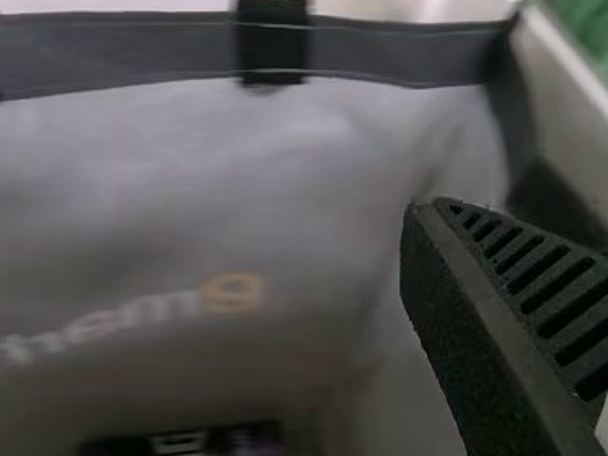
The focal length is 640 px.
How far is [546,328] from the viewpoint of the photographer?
84mm

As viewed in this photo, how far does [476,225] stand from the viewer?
10.6cm

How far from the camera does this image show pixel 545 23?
0.24m

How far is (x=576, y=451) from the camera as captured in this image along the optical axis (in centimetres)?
6.6

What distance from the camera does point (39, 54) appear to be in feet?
0.65

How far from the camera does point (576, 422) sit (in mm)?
70

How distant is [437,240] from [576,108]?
0.15 m

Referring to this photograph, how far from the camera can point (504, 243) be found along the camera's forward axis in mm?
104

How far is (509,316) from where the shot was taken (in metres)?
0.09

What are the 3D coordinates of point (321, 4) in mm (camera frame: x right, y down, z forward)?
(10, -126, 354)

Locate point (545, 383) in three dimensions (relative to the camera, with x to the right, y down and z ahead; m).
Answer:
(0.026, 0.017, 0.074)

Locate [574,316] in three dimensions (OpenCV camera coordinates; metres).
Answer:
(0.034, 0.011, 0.087)

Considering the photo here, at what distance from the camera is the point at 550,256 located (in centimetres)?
9.6
